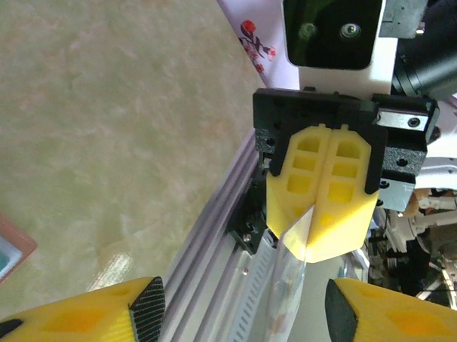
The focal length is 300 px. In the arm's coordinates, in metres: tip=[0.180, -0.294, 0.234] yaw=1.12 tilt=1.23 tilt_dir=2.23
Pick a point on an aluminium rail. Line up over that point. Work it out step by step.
Aluminium rail: at (226, 248)
Where the gripper would land: (13, 307)
Error right in the image: about 0.241 m
Error up in the image: about 0.100 m
Image right, in the arm's axes = (cos(yaw), sin(yaw)) = (cos(1.12), sin(1.12)) = (0.436, 0.900)
Image up, in the arm's axes = (-sin(yaw), cos(yaw)) = (-0.900, 0.436)
Move = error right * image right + error up * image up = 0.241 * (0.436, 0.900) + 0.100 * (-0.900, 0.436) = (0.015, 0.261) m
Goal = tip + move = (0.180, -0.294) + (0.015, 0.261) = (0.195, -0.033) m
Distance to move = sqrt(0.015^2 + 0.261^2) = 0.261 m
Lined up before the move (within 0.02 m)? 0.261 >= 0.02, so no
